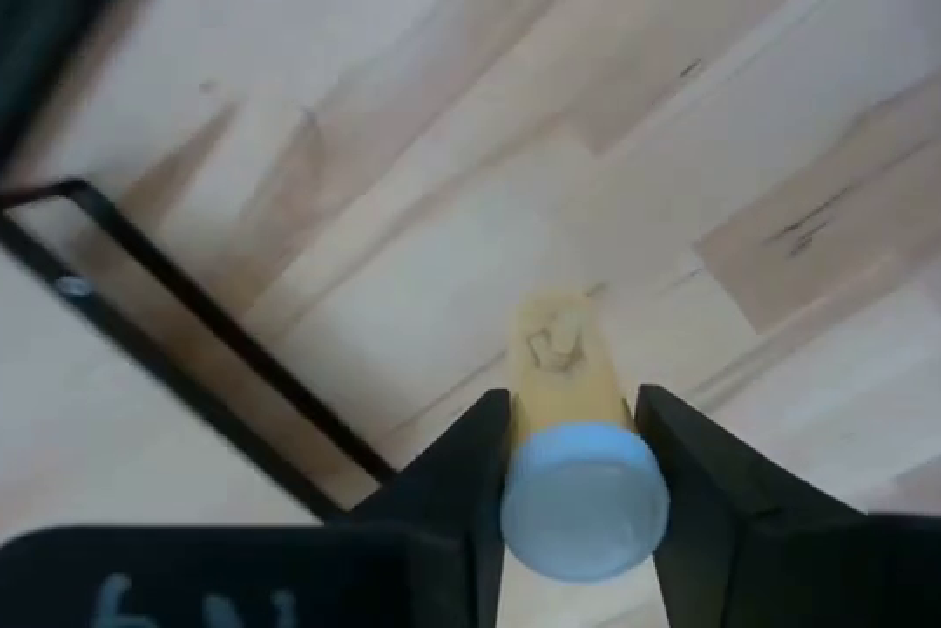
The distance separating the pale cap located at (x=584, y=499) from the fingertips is 3.2 centimeters.
